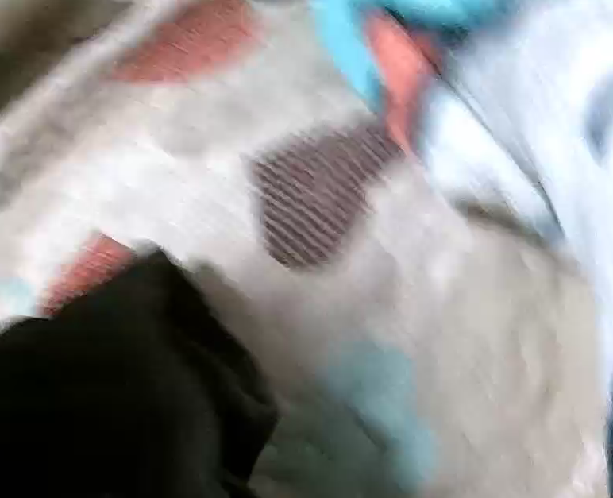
Operator: camera to the spot at (429, 253) longer than camera to the spot at (166, 230)?
Robot: no
Operator: Could you work out the distance between the spot at (335, 174) and the spot at (429, 253)? Answer in millimeters.
Robot: 53 mm
Operator: Which lies at a shorter distance from the camera: the spot at (270, 230) or the spot at (458, 156)?
Robot: the spot at (458, 156)
Operator: Is the spot at (335, 174) less than 440 mm from the camera?
Robot: yes
Operator: depth of the spot at (568, 307)
Answer in millimeters.
Robot: 137 mm
Operator: how far between the spot at (568, 307) and the spot at (166, 230)
Answer in millimeters.
Robot: 162 mm
